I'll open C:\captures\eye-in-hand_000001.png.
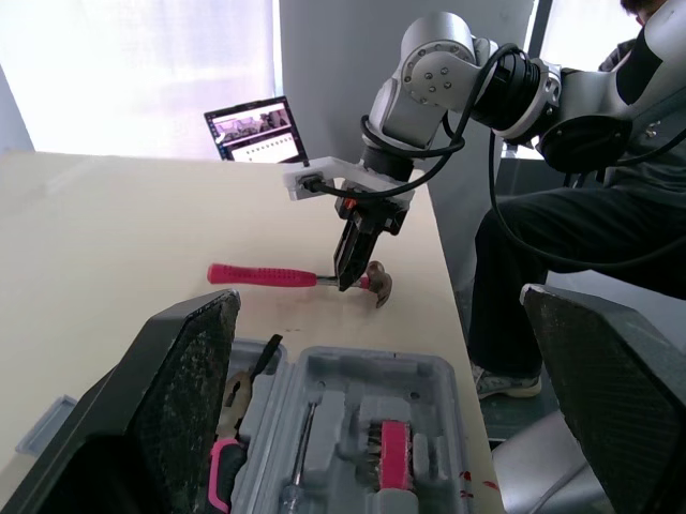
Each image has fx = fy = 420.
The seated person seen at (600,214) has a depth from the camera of 38 inches.
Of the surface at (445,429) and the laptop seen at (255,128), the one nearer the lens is the surface at (445,429).
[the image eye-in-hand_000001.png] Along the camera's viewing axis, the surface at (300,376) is 12 inches out.
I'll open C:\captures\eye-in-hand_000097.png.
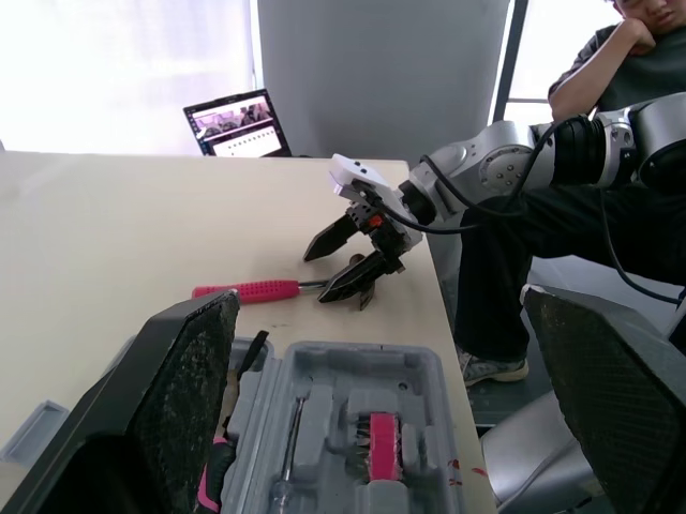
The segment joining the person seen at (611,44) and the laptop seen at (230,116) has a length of 35 inches.
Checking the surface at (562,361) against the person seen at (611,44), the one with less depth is the surface at (562,361).
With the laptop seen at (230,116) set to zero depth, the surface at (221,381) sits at -38 inches.
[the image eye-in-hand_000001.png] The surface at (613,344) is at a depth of 3 inches.
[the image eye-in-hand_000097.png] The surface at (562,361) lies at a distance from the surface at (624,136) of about 13 inches.
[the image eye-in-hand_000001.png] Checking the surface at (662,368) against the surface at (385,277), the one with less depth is the surface at (662,368).
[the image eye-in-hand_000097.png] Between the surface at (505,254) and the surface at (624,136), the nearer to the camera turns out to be the surface at (624,136).
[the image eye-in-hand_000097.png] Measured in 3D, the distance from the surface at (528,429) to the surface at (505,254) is 27 inches.
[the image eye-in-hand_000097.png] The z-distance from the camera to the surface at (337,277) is 16 inches.
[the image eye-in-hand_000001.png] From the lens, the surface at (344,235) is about 15 inches away.
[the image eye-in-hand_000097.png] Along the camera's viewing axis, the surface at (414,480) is 10 inches out.
